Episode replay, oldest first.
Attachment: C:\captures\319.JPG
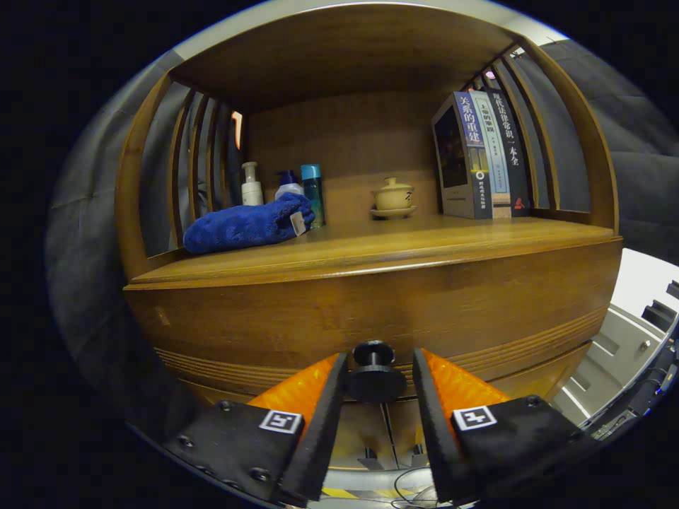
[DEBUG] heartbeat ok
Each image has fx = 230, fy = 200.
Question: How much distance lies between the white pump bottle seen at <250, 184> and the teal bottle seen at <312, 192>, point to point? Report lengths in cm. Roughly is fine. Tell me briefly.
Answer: About 17 cm, straight-line.

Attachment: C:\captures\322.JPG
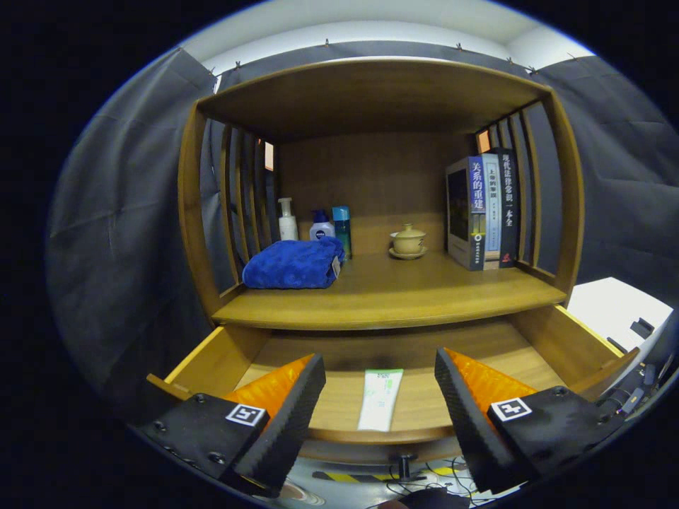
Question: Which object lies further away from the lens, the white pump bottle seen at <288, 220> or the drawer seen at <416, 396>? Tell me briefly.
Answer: That would be the white pump bottle.

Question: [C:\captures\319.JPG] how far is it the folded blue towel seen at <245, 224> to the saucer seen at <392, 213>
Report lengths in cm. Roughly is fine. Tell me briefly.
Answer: Roughly 29 cm.

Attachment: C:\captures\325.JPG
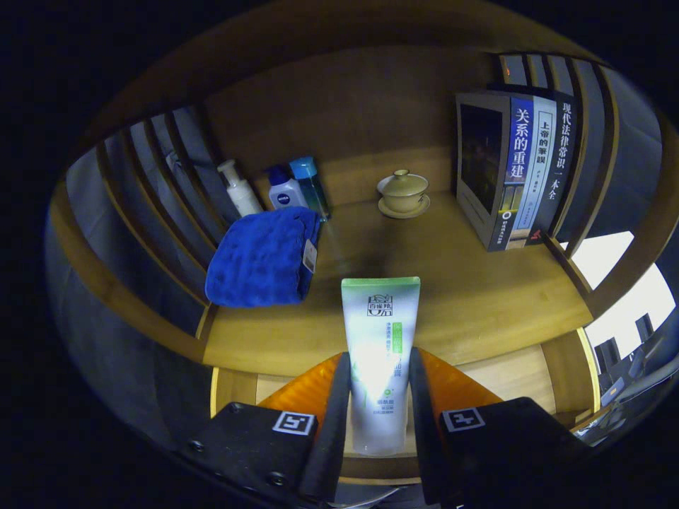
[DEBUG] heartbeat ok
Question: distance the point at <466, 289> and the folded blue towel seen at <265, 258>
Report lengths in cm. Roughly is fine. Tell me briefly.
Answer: 31 cm

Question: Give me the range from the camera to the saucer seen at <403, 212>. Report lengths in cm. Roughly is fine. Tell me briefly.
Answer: Roughly 43 cm from the viewpoint.

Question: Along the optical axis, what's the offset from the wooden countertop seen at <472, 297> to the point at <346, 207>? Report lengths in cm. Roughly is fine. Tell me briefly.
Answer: 25 cm more distance.

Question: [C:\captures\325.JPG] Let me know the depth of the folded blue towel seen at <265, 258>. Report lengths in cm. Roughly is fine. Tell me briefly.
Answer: It's about 35 cm away.

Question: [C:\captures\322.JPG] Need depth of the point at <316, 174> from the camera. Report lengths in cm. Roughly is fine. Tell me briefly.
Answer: Around 67 cm.

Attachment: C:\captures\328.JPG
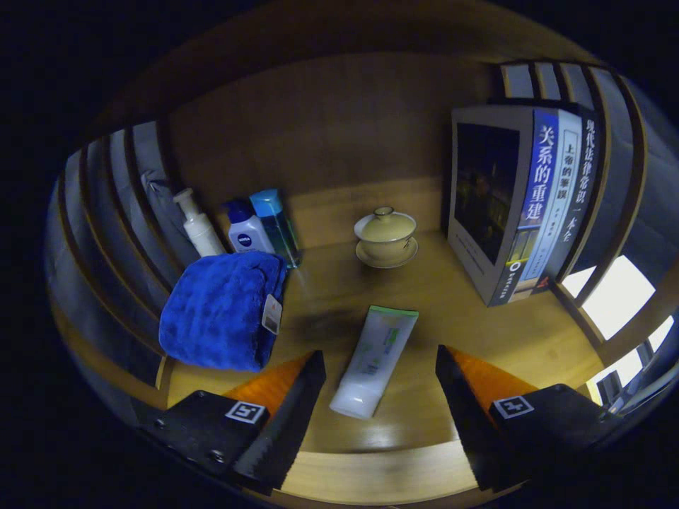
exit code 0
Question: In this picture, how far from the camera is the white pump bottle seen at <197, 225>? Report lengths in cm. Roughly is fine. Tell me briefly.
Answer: 37 cm from the camera.

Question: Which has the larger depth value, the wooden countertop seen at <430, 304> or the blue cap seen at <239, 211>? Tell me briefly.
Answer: It's the blue cap.

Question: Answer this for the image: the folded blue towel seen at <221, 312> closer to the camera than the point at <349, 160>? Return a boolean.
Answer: True

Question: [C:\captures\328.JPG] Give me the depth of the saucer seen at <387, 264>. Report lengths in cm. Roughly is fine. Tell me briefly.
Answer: 37 cm from the camera.

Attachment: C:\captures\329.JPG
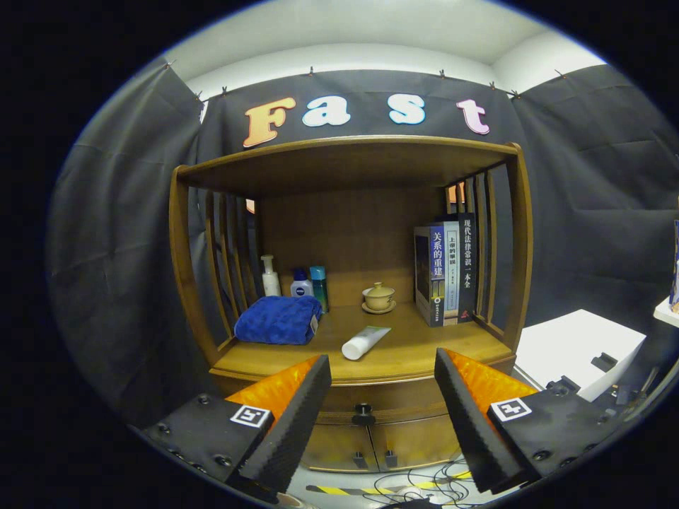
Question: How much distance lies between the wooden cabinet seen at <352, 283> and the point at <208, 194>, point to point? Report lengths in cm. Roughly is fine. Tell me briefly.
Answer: Close to 53 cm.

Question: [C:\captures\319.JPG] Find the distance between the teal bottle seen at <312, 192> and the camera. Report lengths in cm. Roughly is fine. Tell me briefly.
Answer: I'd estimate 51 cm.

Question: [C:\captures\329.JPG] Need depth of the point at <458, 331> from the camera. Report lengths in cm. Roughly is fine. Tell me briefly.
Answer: 46 cm from the camera.

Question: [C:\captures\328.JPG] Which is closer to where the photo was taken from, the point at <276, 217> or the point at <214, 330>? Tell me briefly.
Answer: Should be the point at <214, 330>.

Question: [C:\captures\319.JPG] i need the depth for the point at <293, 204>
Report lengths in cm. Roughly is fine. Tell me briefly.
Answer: 38 cm or so.

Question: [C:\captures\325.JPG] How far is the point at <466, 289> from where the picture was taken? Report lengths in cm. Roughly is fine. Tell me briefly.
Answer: I'd estimate 29 cm.

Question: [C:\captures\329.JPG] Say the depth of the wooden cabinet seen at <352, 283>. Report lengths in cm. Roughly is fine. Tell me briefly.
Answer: 76 cm or so.

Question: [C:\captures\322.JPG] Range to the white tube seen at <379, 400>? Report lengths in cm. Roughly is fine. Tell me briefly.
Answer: Depth: 26 cm.

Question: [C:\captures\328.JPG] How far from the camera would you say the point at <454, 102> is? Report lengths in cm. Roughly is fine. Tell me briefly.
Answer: That's 27 cm.

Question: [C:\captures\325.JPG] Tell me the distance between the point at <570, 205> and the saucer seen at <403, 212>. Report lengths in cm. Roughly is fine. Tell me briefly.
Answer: Roughly 31 cm.

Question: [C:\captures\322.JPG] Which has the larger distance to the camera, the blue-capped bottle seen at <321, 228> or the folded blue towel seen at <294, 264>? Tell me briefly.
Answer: The blue-capped bottle is more distant.

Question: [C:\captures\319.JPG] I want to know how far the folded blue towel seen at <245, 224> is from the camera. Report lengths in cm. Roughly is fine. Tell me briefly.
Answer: I'd estimate 31 cm.

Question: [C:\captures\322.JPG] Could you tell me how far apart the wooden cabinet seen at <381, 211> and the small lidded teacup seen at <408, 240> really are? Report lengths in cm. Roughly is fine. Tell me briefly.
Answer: The distance is about 15 cm.

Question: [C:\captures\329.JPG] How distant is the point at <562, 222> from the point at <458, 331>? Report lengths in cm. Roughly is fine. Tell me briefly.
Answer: About 121 cm.

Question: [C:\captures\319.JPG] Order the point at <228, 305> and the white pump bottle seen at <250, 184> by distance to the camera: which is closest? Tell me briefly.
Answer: The point at <228, 305>, I think.

